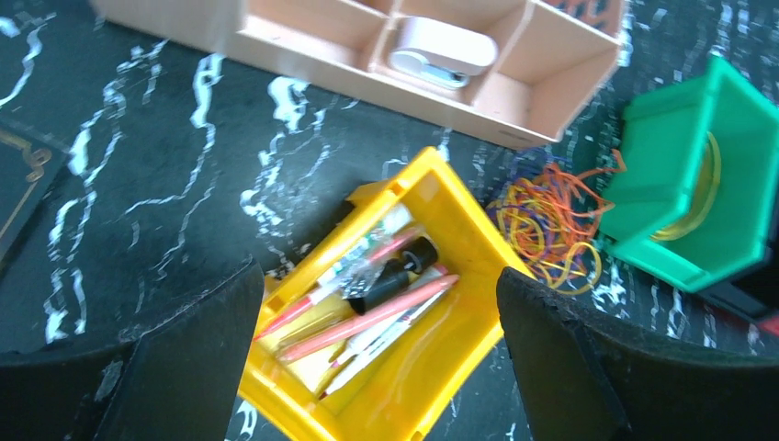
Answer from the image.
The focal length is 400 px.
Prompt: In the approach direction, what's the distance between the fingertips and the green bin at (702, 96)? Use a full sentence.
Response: The remaining forward travel before the fingers are even with the green bin at (702, 96) is 8.2 in.

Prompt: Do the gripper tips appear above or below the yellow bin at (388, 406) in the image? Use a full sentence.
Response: The gripper tips appear above the yellow bin at (388, 406) in the image.

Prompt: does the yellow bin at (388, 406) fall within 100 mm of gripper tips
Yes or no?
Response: no

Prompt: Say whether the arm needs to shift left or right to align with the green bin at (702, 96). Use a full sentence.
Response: Measured against the claw, the green bin at (702, 96) lies right.

